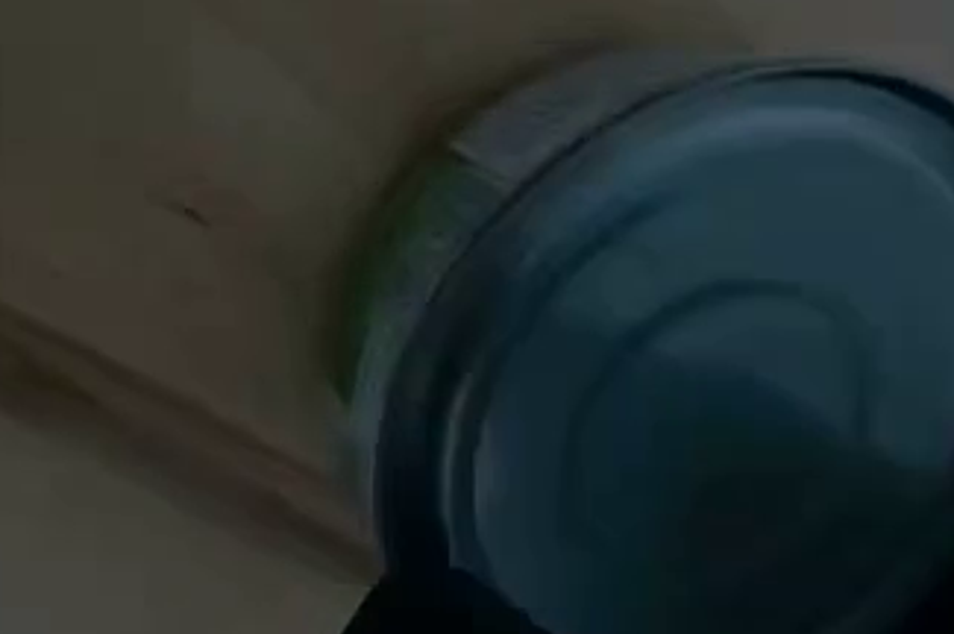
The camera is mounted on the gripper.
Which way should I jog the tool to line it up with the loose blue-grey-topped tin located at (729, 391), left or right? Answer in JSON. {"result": "right"}
